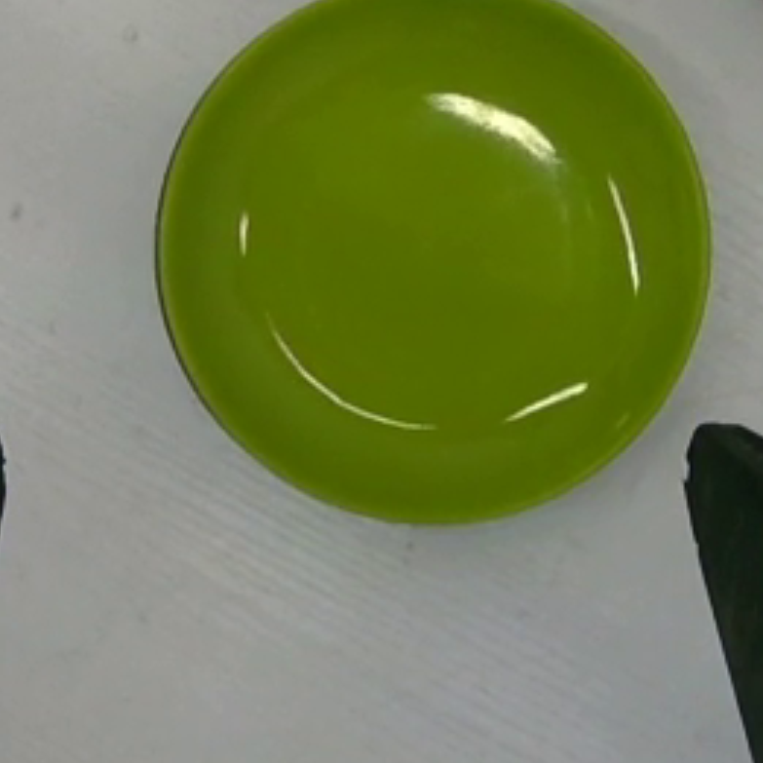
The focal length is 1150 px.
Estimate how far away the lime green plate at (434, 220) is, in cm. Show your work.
True span ≈ 15.0 cm
Edges: (159, 249), (705, 249)
Apparent span = 705 - 159 = 546 px
Distance from the camera = focal length * true span / apparent span = 1150 * 15.0 / 546 = 31.6 cm
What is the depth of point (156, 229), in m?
0.325
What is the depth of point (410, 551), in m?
0.341
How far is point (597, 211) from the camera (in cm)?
32.4
